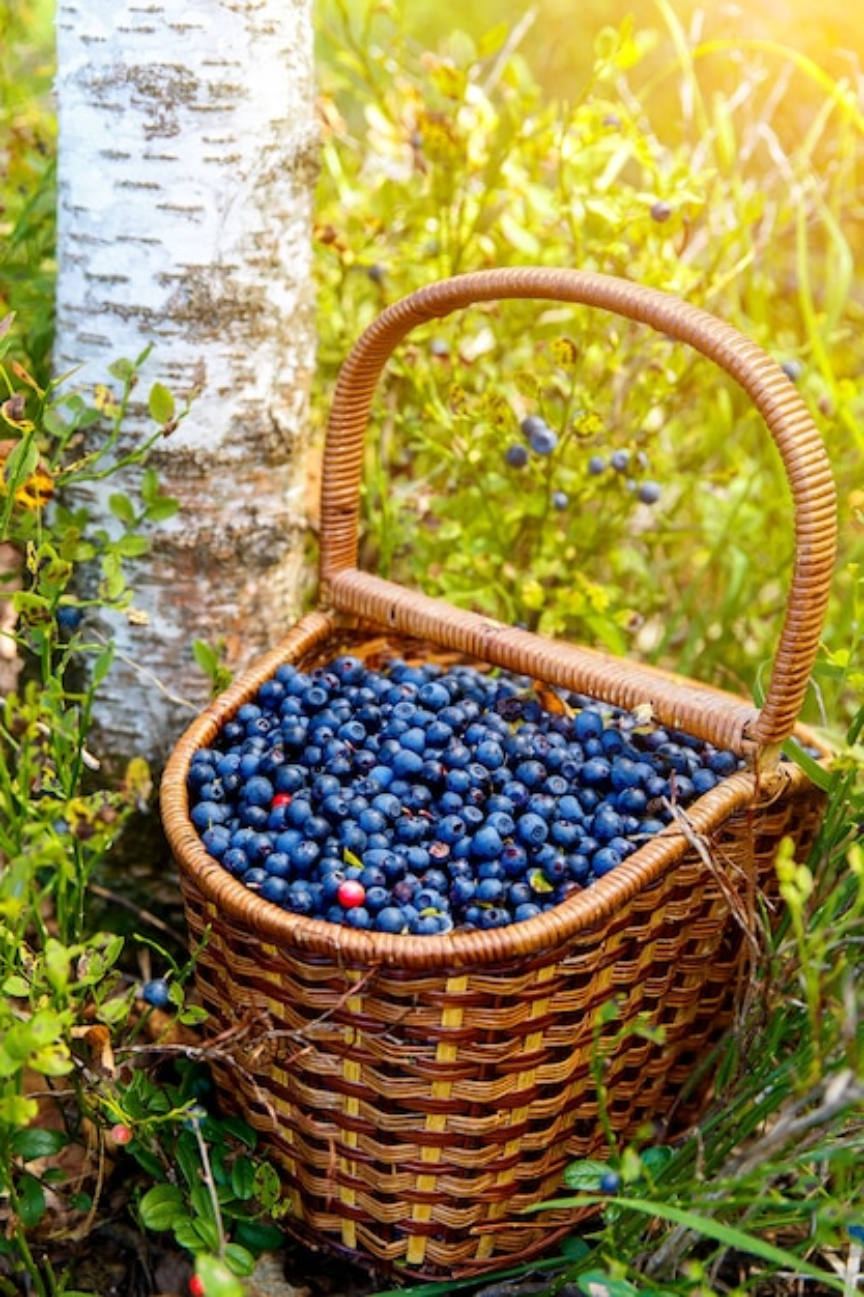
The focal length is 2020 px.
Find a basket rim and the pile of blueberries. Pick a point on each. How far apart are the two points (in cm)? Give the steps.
Basket rim: at (454, 941), depth ≈ 56.8 cm
Pile of blueberries: at (434, 794), depth ≈ 63.9 cm
Difference across the image ≈ 3.7 cm
Depth difference = 63.9 - 56.8 = 7.1 cm
Straight-line distance = sqrt(difference across the image^2 + depth difference^2) = sqrt(3.7^2 + 7.1^2) = 8.0 cm
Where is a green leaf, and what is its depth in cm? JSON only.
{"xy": [709, 1231], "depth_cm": 51.7}
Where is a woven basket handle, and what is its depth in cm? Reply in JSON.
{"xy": [666, 322], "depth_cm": 61.5}
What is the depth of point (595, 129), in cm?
78.9
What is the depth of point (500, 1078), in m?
0.60
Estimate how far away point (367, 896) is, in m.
0.59
